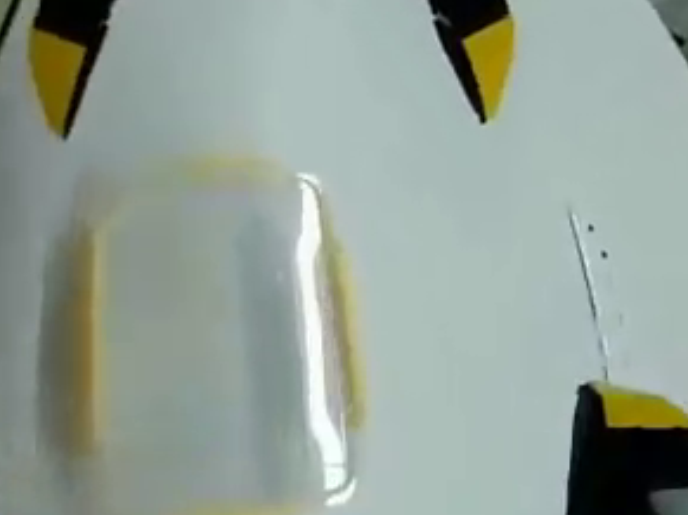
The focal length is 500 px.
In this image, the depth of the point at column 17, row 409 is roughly 268 millimetres.
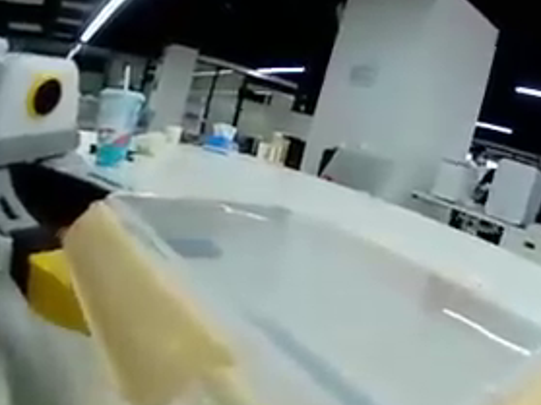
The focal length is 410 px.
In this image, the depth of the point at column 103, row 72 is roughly 6367 millimetres.
